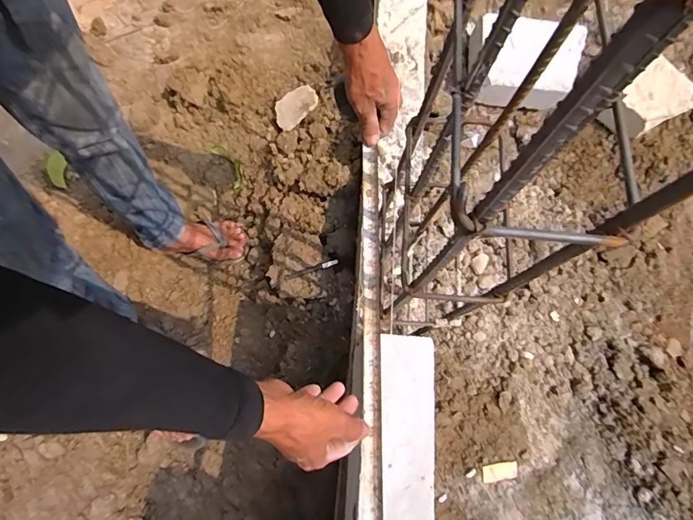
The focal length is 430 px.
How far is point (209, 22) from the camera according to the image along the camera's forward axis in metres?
1.274

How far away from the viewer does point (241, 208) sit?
3.511ft

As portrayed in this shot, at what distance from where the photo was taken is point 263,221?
995mm

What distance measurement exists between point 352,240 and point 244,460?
0.508m

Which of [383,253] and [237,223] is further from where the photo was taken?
[237,223]

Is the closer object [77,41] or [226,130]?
[77,41]

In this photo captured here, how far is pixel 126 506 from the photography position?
838 millimetres

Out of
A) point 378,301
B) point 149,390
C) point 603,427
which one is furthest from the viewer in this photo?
point 603,427

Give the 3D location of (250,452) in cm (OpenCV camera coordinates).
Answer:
(-19.0, 38.2, 85.1)

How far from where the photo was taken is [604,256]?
112.7cm

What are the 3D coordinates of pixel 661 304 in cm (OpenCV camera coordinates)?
(80.7, 11.6, 110.1)

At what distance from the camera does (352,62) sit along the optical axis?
493 millimetres

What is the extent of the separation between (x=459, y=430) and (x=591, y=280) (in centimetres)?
57.7

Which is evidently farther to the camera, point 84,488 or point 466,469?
point 84,488

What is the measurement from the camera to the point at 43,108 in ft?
1.960

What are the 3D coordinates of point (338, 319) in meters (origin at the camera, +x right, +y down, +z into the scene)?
(-0.017, 0.126, 0.911)

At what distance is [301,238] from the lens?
0.945m

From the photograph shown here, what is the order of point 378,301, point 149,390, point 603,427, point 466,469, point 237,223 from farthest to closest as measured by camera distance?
1. point 237,223
2. point 603,427
3. point 466,469
4. point 378,301
5. point 149,390

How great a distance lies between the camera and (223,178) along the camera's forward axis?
109.7 centimetres

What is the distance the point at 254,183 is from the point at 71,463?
2.341 feet

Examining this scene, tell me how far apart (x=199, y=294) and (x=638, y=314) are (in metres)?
1.089

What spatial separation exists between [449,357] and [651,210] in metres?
0.615

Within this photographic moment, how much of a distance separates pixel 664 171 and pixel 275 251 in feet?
3.438
